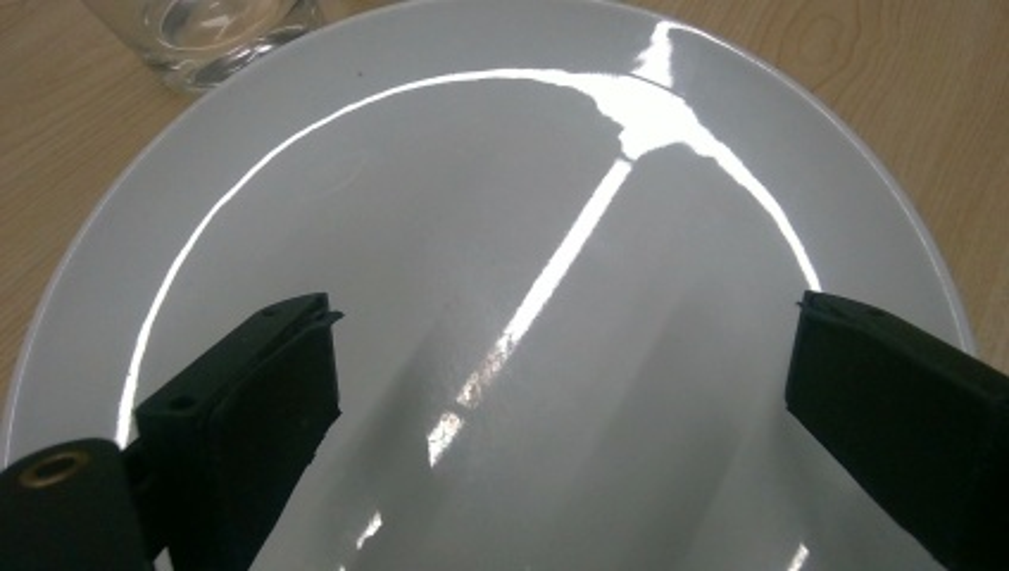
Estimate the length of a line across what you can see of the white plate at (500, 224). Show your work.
True size ≈ 20.1 cm
Edges: (48, 285), (953, 285)
Size in pixels = 953 - 48 = 905 px
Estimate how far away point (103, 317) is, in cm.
12.3
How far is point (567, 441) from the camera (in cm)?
11.7
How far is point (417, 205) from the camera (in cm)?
14.5
